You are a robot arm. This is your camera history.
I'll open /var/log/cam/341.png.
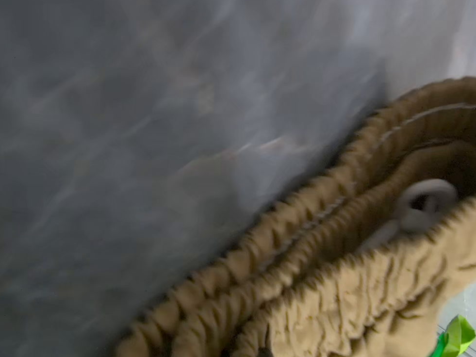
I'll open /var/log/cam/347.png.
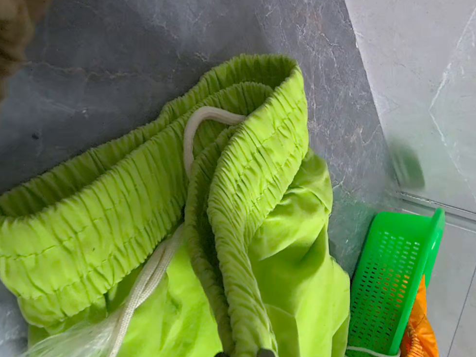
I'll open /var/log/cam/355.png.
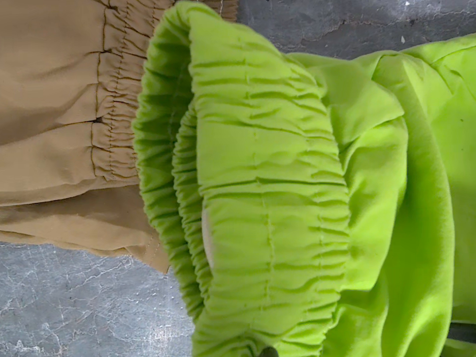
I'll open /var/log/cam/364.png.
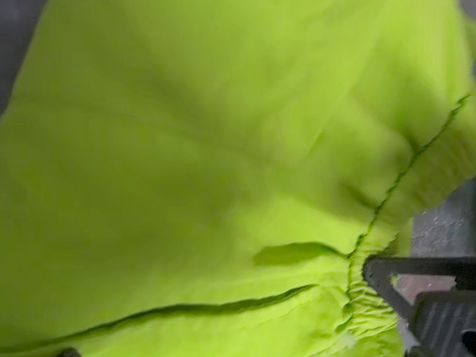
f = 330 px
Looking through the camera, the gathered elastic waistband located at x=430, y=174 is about 7.6 inches away.
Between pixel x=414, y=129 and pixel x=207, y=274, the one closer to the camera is pixel x=207, y=274.
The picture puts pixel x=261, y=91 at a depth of 5.0 inches.
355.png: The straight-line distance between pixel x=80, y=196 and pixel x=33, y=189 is 1.1 inches.
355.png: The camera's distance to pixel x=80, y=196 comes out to 9.2 inches.
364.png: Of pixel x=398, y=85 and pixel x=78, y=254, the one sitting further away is pixel x=398, y=85.
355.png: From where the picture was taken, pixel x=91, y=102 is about 8.3 inches away.
